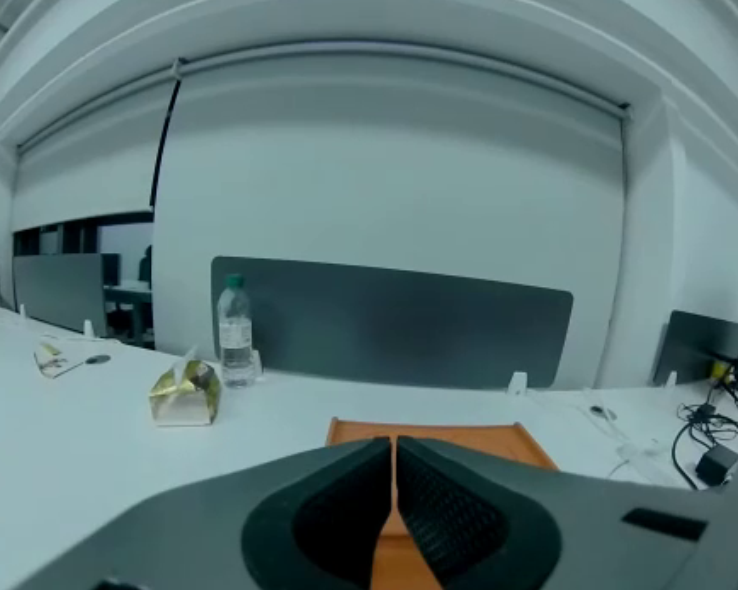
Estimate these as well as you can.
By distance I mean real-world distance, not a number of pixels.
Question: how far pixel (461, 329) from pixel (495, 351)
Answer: about 100 mm

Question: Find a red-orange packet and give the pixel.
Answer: not found

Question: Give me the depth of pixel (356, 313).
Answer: about 537 mm

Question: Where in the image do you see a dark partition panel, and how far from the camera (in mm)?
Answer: (386, 322), 535 mm

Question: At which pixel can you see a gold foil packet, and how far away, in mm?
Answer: (184, 395), 347 mm

